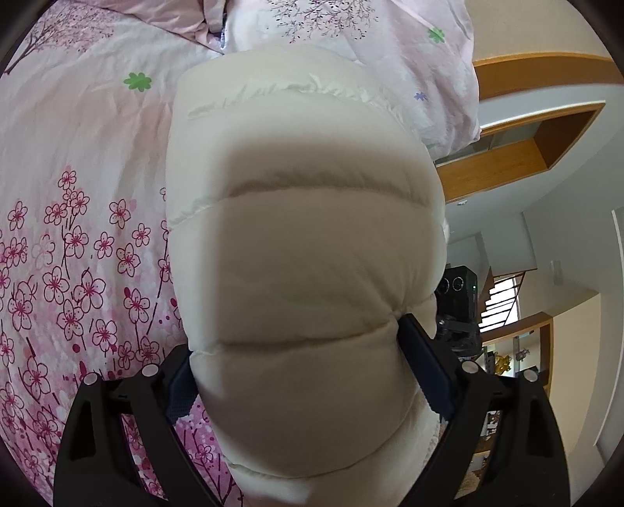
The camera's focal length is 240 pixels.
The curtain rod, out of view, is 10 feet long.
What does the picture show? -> A black gripper is around a folded, cream quilted item over floral bedding, with a room with wood trim seen sideways on the right.
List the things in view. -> A cream quilted item, floral bedding, black gripper jaws, a black device, wood-trimmed openings and pale walls.
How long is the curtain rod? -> 10 feet
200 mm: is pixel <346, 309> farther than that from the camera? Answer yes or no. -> No.
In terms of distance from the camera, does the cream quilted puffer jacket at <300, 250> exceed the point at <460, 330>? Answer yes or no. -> No.
